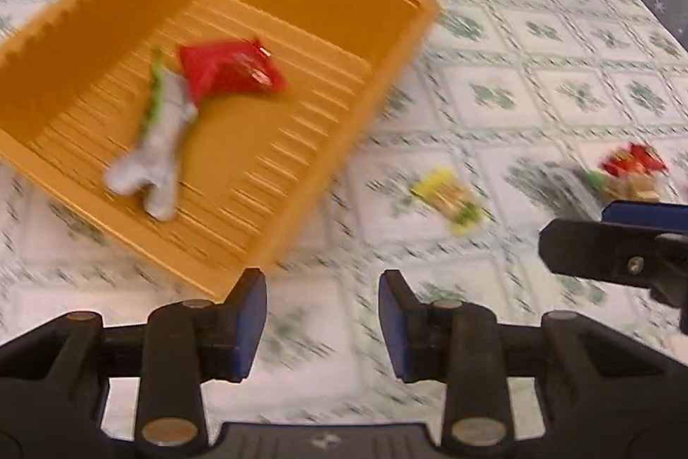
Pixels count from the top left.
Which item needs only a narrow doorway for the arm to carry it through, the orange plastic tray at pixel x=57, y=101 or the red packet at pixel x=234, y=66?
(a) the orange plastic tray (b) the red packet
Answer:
b
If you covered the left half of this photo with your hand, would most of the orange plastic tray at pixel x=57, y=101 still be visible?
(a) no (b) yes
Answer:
a
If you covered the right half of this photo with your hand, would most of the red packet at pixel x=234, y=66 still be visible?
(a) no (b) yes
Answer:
b
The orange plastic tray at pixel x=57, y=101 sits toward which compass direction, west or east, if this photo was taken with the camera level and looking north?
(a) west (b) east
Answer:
a
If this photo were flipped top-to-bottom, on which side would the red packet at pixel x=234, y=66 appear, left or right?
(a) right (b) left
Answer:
b
